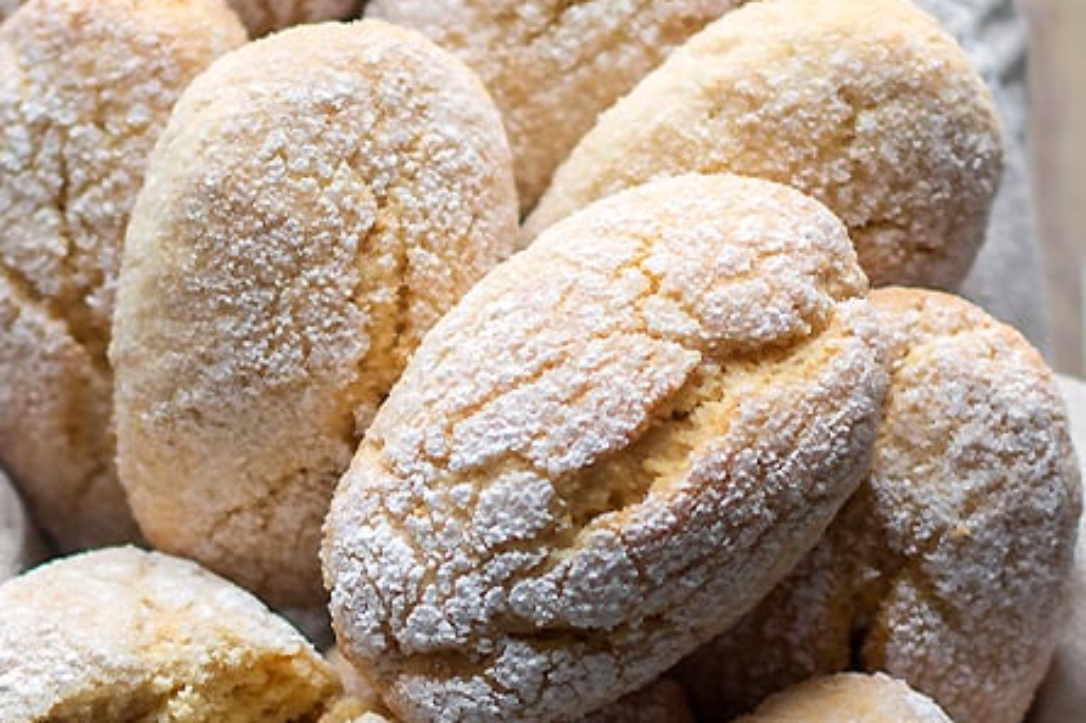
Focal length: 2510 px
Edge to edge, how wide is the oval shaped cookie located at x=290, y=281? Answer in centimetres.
4.0 centimetres

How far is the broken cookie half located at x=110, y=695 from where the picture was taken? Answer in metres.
0.311 metres

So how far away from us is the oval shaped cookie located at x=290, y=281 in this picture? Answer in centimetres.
31.9 centimetres

